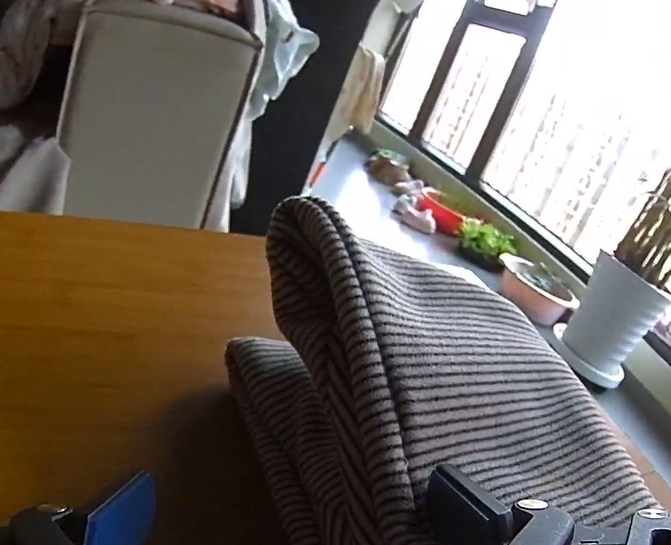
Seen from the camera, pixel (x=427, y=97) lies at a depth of 3.56 meters.
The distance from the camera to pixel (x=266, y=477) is 0.20 meters.
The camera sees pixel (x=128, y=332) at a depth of 0.26 meters.
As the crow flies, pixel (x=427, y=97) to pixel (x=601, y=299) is 2.23 meters.
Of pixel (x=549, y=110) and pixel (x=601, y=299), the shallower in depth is pixel (x=601, y=299).
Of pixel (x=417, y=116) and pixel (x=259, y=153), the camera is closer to pixel (x=259, y=153).
